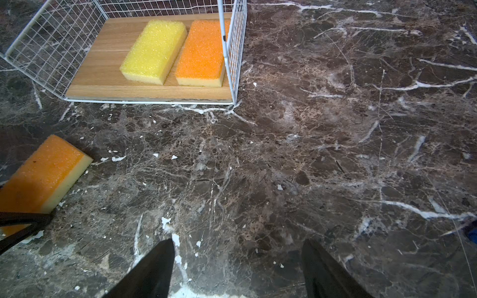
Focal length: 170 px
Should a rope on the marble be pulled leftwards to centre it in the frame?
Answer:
yes
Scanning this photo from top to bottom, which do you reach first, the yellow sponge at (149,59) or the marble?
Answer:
the yellow sponge
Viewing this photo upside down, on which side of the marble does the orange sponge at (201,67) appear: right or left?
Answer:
right
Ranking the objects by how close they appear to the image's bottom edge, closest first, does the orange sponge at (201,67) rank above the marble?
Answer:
no
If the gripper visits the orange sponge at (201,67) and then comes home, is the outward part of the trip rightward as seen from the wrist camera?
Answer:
no
